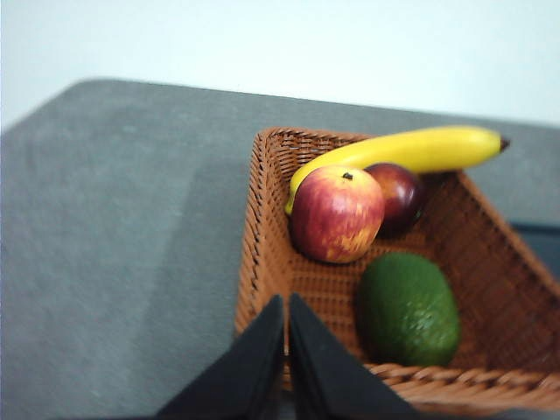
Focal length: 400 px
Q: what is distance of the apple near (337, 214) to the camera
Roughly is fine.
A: roughly 28cm
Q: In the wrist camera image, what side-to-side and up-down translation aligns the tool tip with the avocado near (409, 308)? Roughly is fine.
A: right by 7cm, down by 5cm
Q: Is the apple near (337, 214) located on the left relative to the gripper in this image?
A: no
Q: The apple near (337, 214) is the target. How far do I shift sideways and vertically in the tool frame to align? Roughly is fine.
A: right by 3cm, down by 3cm
